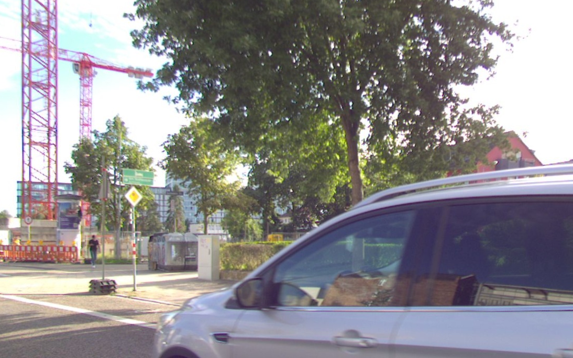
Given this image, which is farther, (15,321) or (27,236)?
(27,236)

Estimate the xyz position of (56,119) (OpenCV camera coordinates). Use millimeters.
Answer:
(-17937, -4422, 44266)

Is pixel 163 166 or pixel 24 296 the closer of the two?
pixel 24 296

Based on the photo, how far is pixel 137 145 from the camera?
38129 millimetres

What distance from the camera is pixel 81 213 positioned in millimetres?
35954

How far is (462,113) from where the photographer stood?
1123 centimetres

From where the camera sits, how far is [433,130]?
12.6m

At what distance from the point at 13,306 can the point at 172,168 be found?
15.3 m

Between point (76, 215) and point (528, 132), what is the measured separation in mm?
30792

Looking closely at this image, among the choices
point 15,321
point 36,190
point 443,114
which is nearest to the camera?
point 15,321

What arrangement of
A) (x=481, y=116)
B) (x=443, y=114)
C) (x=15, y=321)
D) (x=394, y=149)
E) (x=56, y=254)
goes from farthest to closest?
(x=56, y=254), (x=394, y=149), (x=443, y=114), (x=481, y=116), (x=15, y=321)

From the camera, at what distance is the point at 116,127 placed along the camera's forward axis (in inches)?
1453

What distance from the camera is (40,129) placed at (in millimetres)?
43554

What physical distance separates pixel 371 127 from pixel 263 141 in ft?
12.4

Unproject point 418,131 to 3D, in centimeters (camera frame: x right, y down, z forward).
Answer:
(284, -99, 1105)

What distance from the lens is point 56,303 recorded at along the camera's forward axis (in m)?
12.0

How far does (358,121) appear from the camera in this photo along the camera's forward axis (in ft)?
42.5

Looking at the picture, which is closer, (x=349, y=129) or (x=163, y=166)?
(x=349, y=129)

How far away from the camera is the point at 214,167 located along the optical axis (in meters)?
28.8

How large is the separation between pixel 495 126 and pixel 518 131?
63.5 inches

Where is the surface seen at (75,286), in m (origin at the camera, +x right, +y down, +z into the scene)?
(-6.16, 3.12, 16.06)

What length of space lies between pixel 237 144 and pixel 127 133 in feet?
90.2

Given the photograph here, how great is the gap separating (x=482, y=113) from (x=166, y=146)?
1994 centimetres
